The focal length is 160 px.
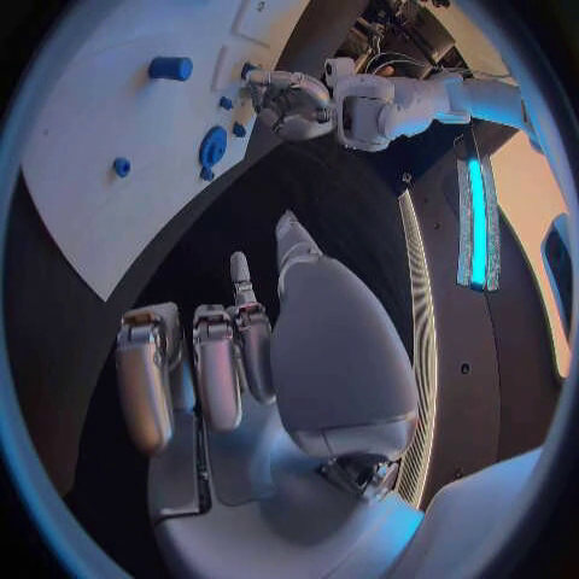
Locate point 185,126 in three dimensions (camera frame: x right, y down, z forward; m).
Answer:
(-0.122, -0.160, 0.139)

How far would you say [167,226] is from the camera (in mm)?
232

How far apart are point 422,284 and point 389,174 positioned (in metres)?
2.103

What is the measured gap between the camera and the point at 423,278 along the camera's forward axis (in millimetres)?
1391

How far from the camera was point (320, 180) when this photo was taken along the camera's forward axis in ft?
4.114

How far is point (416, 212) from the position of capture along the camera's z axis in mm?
1938

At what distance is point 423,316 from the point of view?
3.965ft

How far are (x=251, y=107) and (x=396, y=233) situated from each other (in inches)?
82.89

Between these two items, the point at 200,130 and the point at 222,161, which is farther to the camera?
the point at 222,161

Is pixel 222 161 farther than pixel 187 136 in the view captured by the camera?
Yes

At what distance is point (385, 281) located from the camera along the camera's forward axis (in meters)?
1.213

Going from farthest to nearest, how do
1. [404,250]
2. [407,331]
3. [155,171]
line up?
[404,250] → [407,331] → [155,171]

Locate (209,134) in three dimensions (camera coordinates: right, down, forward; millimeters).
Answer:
(-114, -187, 188)

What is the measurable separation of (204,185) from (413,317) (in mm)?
1779

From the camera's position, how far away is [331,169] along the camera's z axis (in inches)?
56.42

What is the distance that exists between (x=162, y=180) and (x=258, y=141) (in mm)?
323

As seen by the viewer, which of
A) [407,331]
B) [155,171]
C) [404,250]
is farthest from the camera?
[404,250]

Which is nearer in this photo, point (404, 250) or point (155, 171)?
point (155, 171)

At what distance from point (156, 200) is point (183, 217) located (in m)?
0.106

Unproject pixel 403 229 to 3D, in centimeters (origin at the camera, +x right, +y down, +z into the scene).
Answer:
(173.7, -70.1, 196.6)

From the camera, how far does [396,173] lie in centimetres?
238.6

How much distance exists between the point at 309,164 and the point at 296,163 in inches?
6.40

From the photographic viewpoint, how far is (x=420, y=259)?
5.038 feet
